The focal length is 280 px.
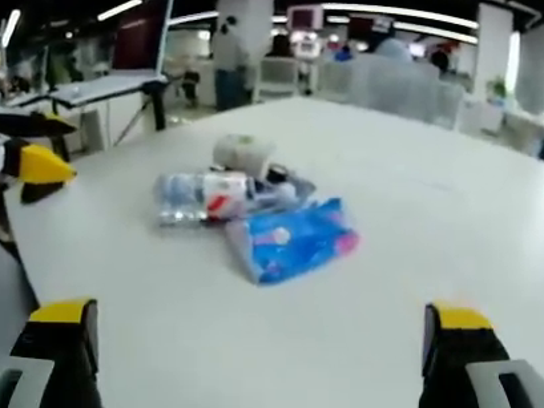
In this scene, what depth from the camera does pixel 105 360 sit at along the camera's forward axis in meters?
0.180

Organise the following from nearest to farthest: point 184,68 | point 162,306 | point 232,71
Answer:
1. point 162,306
2. point 232,71
3. point 184,68

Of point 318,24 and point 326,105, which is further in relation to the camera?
point 318,24

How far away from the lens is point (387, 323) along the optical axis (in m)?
0.233

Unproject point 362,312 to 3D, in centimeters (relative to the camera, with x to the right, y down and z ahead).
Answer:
(8.7, 10.5, 24.6)

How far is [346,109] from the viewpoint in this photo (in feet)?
3.343

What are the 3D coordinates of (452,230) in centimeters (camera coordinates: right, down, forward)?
(26.9, 4.5, 35.7)

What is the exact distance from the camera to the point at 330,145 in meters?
0.646

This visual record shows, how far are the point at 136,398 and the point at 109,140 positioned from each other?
1972mm

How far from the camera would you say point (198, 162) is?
0.532 m

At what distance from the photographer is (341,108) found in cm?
103.5

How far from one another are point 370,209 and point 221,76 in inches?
146.46

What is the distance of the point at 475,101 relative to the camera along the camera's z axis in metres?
2.323

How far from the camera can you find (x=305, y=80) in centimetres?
319.6

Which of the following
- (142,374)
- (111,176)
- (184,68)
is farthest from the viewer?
(184,68)

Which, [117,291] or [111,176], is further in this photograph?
[111,176]

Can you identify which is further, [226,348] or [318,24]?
[318,24]

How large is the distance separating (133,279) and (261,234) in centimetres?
14.6

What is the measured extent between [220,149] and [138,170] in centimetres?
18.9

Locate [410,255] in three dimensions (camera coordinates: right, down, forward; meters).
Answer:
(0.171, 0.067, 0.316)

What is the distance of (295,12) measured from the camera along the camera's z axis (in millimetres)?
3041

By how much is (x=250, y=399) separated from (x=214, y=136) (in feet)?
1.981

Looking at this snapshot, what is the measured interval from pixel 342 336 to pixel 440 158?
22.64 inches
